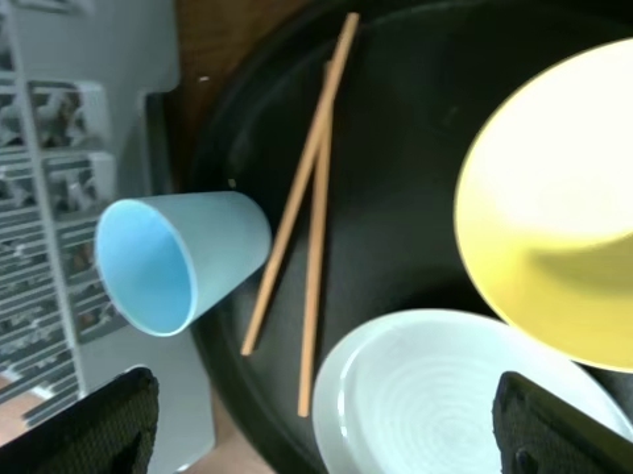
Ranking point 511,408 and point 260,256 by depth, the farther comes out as point 260,256.
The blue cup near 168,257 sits 26.2 cm from the camera.
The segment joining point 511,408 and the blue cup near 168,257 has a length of 22.0 cm.
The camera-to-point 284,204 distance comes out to 27.5 cm.
